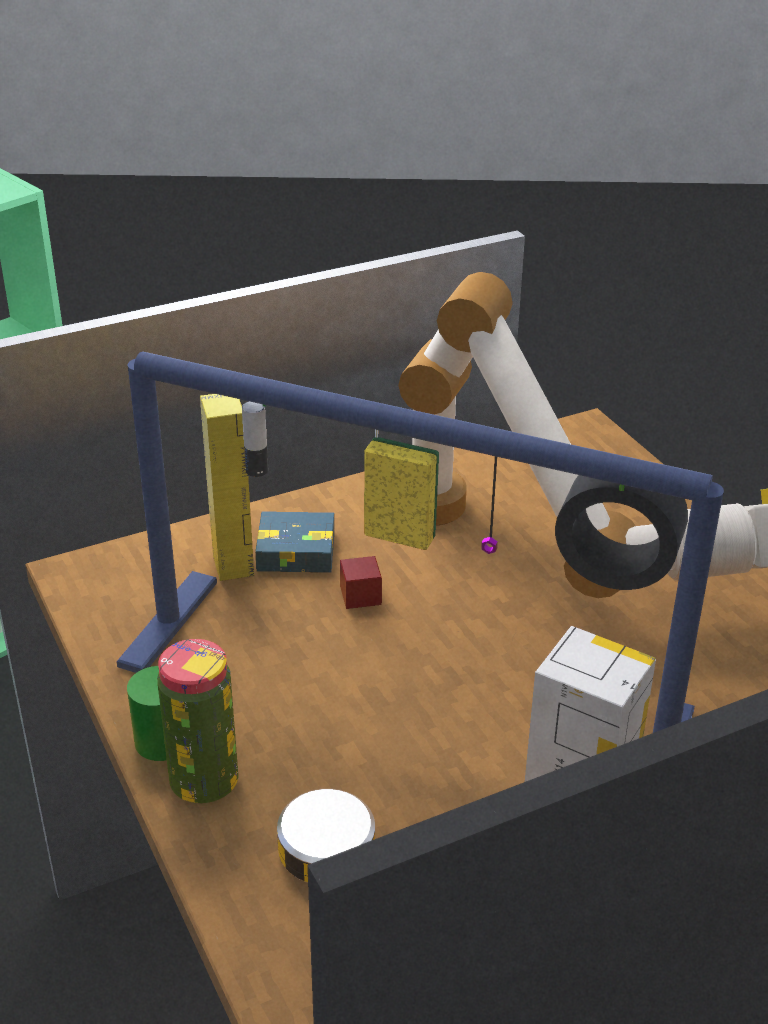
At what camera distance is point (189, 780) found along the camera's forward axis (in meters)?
1.227

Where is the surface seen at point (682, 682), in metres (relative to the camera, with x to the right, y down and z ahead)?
(0.265, 0.151, 1.219)

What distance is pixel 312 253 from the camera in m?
4.112

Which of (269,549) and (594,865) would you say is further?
(269,549)

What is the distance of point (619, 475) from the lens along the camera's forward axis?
44.16 inches

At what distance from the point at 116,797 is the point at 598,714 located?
122.3 centimetres

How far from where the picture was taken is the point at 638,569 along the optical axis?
1189 mm

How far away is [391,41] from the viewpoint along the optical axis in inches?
170.00

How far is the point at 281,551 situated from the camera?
1511 millimetres

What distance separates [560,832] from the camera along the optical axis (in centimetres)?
76.5

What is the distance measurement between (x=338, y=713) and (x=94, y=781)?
2.802 ft

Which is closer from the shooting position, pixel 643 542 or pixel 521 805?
pixel 521 805

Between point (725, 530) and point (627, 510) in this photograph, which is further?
point (627, 510)

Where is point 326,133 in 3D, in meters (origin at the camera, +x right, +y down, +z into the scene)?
(-0.188, -1.239, 4.496)

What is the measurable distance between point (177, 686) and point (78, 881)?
1.144 meters

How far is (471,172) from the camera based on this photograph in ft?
14.977

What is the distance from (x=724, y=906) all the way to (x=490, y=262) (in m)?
1.160
